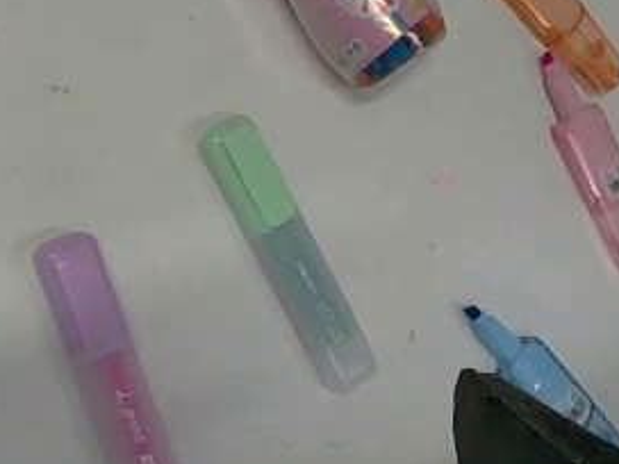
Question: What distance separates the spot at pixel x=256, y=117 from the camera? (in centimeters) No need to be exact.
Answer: 37

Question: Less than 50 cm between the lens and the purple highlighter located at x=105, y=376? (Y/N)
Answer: Y

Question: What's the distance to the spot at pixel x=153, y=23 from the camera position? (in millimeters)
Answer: 351

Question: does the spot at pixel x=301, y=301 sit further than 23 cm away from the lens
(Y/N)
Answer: Y

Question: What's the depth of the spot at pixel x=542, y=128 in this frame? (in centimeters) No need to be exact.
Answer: 43

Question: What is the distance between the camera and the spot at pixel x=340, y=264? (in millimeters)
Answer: 376

